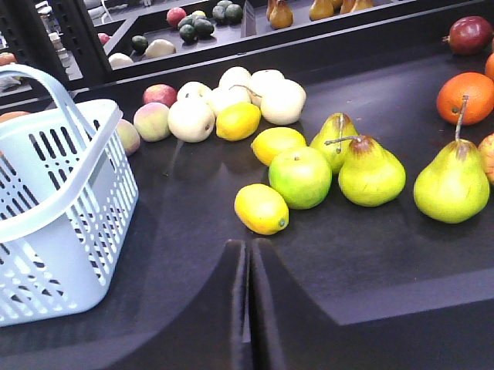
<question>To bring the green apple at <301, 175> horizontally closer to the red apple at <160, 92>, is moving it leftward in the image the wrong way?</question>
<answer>no</answer>
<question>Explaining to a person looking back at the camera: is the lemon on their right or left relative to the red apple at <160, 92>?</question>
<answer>left</answer>
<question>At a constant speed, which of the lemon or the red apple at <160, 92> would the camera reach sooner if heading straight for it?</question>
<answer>the lemon</answer>
